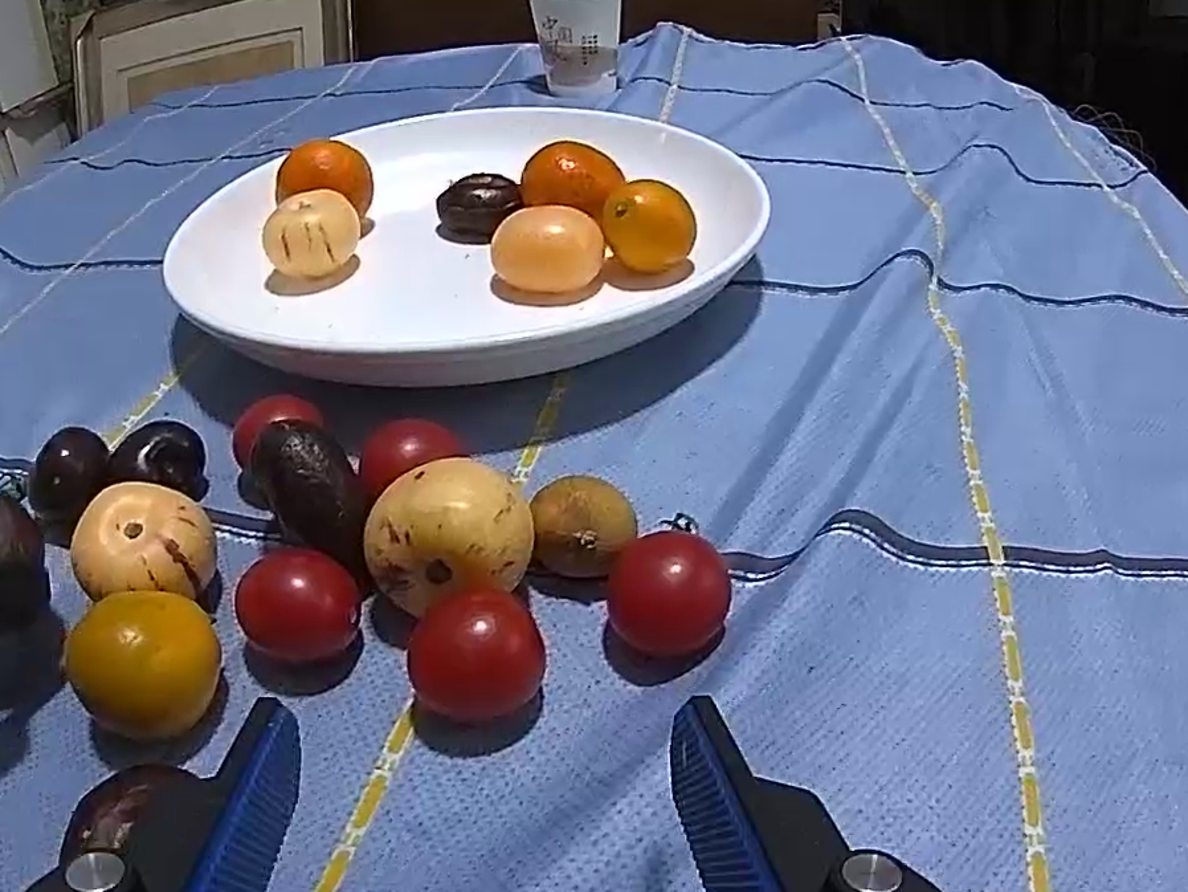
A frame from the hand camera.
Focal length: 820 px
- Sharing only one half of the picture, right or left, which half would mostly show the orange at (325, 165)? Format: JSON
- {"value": "left"}
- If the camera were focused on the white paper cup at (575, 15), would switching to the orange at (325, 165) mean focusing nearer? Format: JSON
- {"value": "yes"}
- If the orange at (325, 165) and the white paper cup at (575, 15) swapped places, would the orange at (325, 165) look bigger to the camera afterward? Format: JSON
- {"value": "no"}
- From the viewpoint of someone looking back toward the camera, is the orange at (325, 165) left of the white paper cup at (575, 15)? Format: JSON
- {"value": "no"}
